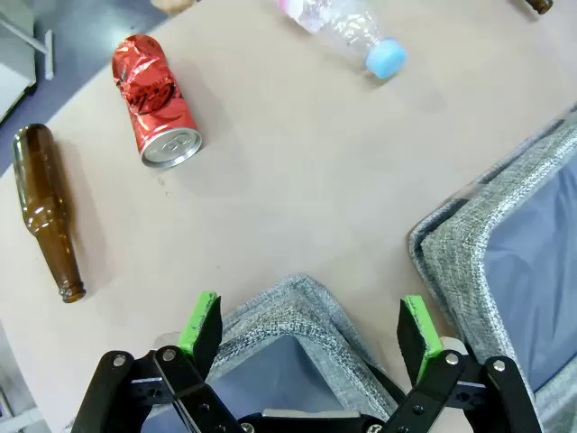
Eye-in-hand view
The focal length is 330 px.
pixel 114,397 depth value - 0.08 m
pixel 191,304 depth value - 0.25 m
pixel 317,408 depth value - 0.23 m
